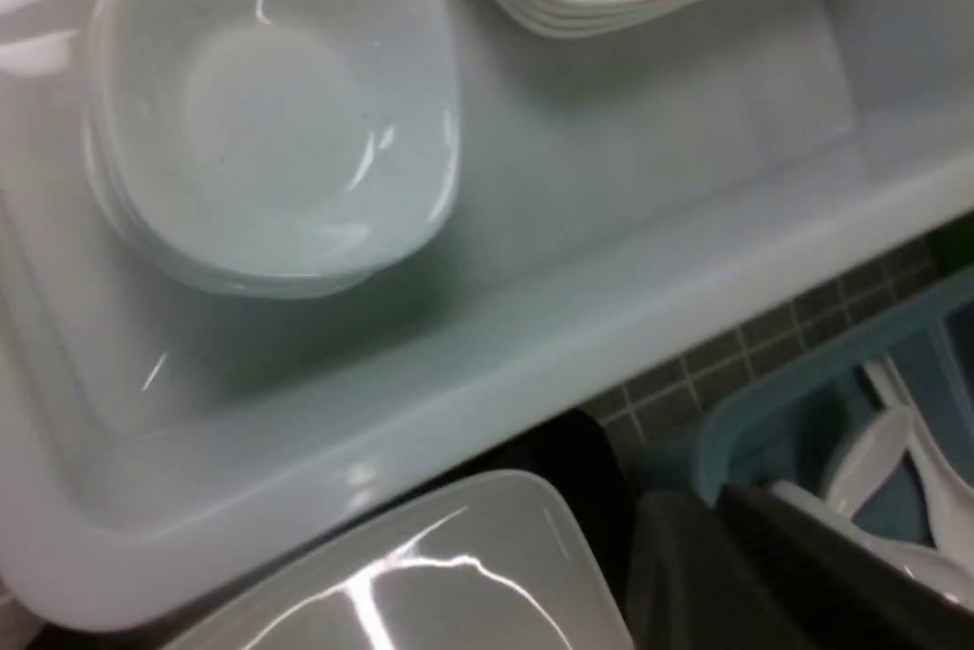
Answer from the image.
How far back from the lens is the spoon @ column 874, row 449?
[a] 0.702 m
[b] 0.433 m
[b] 0.433 m
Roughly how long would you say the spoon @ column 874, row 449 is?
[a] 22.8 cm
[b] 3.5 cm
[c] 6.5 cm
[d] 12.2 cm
[c] 6.5 cm
